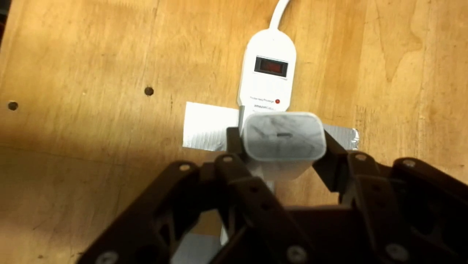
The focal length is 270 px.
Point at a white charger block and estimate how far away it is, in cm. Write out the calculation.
Location: (283, 135)
Endpoints: (244, 147), (325, 144)
Size in the image = sqrt((325 - 244)^2 + (147 - 144)^2) = 81 px
True size: about 4.3 cm
Distance from the camera = focal length * true size / size in the image = 270 * 4.3 / 81 = 14.3 cm
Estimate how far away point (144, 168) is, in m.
0.27
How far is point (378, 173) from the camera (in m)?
0.11
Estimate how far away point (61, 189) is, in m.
0.26
